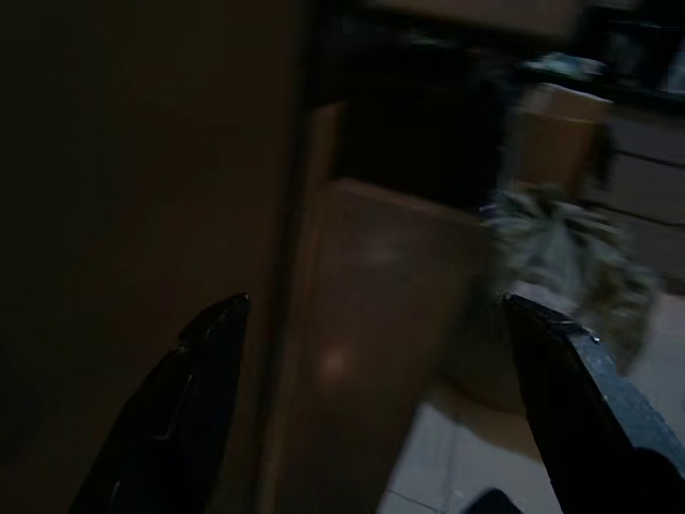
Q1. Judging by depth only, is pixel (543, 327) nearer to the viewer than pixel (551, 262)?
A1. yes

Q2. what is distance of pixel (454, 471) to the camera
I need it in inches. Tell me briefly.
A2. 38.5 inches, roughly.

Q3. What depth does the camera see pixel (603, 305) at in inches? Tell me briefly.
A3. Depth: 40.7 inches.

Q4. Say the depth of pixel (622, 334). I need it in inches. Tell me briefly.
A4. Close to 39.7 inches.

